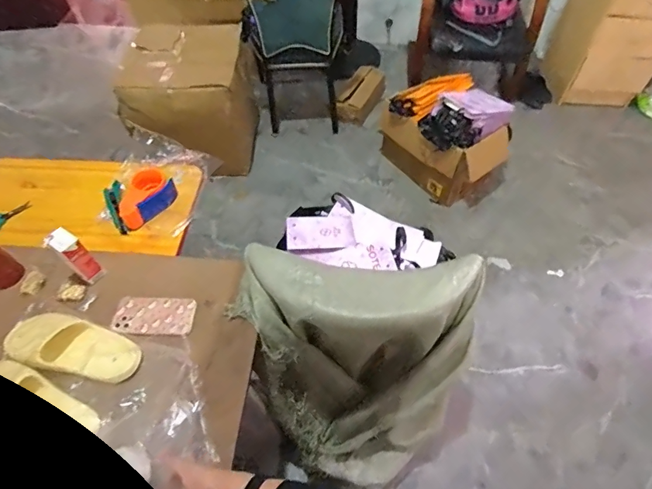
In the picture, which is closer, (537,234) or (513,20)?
(537,234)

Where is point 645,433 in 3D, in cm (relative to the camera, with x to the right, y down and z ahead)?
(100.8, 59.7, 123.0)

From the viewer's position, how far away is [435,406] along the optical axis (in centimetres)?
102.6

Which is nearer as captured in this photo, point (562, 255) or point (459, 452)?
point (459, 452)

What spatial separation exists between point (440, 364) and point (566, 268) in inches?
35.15

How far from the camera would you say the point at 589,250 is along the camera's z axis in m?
1.593

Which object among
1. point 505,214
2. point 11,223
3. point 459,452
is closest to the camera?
point 11,223

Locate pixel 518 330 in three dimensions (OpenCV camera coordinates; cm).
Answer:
(71.2, 31.8, 146.5)

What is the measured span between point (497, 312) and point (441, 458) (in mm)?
574

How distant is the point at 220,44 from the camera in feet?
5.701

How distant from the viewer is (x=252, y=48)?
6.082 feet

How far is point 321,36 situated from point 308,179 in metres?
0.568

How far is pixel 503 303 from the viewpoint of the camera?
1.554m

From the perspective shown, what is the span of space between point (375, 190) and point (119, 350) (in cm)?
128.8

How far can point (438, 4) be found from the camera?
1878 mm

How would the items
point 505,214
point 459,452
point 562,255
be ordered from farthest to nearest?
1. point 505,214
2. point 562,255
3. point 459,452

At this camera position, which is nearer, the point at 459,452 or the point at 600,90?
the point at 459,452

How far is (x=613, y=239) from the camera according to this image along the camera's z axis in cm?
163.2

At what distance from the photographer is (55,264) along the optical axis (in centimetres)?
90.7

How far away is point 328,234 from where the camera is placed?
3.452 feet

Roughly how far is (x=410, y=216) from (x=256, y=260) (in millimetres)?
1014

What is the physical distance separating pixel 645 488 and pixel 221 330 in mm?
1301

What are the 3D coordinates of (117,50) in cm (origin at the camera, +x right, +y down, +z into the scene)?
(-116.8, -109.5, 238.9)
